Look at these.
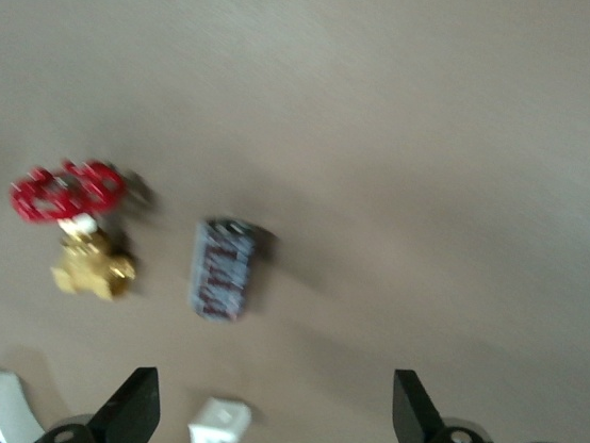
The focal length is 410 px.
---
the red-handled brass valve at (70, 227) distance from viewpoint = 215 millimetres
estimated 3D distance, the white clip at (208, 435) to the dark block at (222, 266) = 104 millimetres
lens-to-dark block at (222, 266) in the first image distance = 200 millimetres
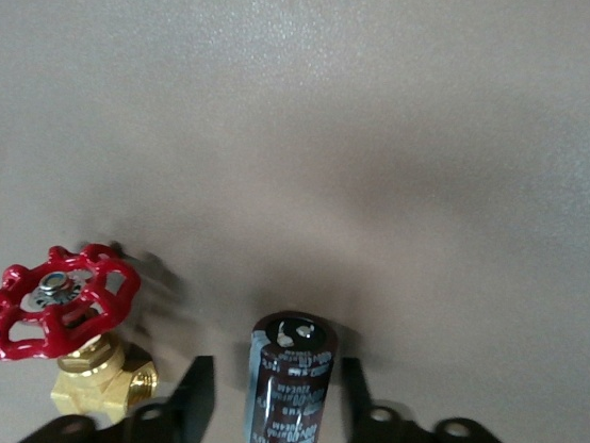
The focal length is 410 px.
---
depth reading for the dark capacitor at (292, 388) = 134 millimetres
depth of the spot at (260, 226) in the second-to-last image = 220 millimetres
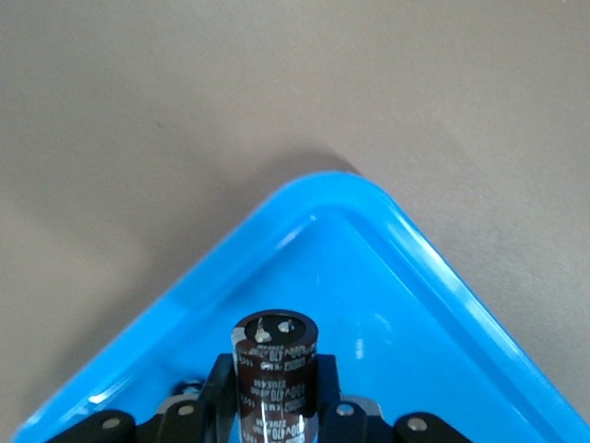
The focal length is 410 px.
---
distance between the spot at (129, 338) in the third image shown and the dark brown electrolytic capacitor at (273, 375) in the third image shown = 101 millimetres
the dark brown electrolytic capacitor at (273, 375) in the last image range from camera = 131 millimetres
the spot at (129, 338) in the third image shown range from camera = 200 millimetres
